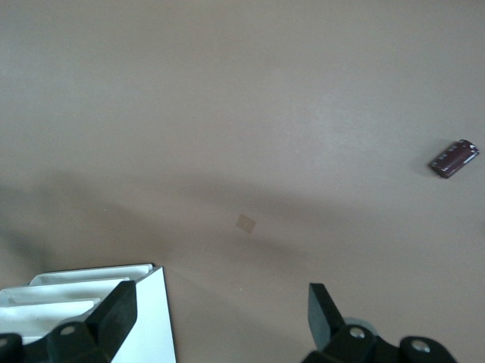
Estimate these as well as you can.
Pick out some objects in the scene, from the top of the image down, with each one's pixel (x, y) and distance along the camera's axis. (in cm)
1. dark brown capacitor: [460, 153], 39.3 cm
2. small beige square: [244, 222], 49.3 cm

